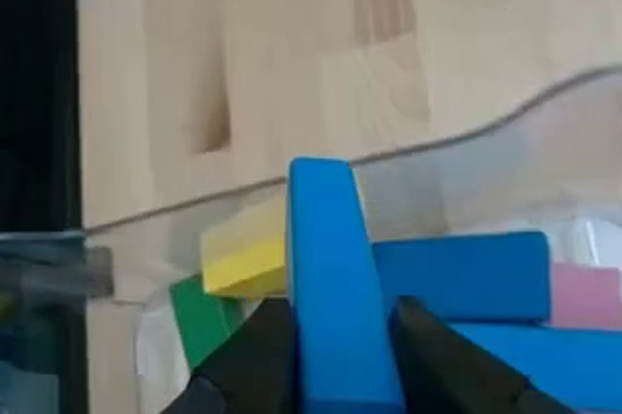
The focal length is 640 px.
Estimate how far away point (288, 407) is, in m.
0.070
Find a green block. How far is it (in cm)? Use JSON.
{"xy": [208, 315], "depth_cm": 27.3}
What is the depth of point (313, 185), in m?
0.134
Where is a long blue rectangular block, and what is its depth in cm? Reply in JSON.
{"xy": [353, 397], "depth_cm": 8.2}
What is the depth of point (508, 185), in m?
0.253
